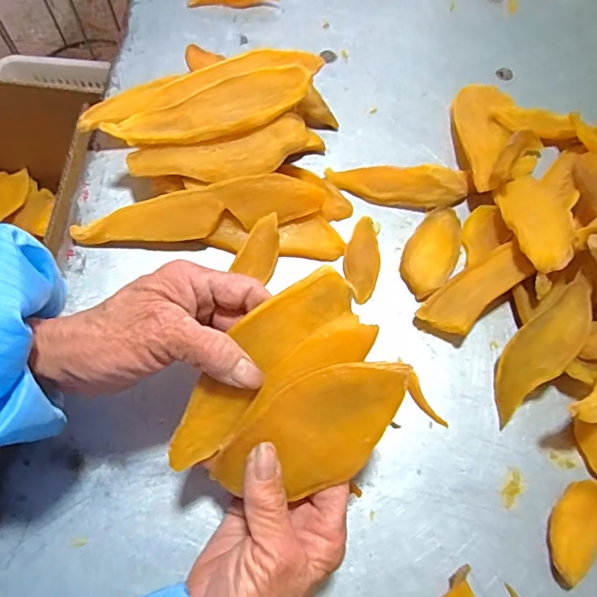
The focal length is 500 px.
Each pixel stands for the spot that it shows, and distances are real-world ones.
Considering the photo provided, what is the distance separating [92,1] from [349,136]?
56.16 inches

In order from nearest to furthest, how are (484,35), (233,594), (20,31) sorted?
1. (233,594)
2. (484,35)
3. (20,31)

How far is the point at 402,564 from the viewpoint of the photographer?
32.4cm

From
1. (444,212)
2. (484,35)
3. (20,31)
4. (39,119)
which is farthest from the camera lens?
(20,31)

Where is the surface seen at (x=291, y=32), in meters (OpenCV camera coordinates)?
(-0.007, -0.259, 0.491)

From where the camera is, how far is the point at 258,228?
1.257 ft

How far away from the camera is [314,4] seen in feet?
1.651

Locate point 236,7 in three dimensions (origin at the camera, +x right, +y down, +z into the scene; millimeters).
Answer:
(-61, -286, 494)

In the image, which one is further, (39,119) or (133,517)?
(39,119)

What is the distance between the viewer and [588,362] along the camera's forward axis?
0.348 meters

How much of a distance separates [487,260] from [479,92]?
0.181 m

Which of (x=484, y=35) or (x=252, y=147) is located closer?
(x=252, y=147)

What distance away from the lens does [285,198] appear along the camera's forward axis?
15.24 inches

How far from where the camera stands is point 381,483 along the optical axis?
0.340 meters

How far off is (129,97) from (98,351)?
10.38 inches

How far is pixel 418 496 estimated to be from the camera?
0.339 m

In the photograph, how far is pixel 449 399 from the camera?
0.364 metres

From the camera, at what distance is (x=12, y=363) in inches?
9.10

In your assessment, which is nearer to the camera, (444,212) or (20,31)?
(444,212)

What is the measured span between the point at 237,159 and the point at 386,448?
0.238 m

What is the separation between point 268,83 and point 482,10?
282mm

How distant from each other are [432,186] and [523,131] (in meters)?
0.099

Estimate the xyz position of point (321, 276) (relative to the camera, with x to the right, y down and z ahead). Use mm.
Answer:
(13, -12, 275)
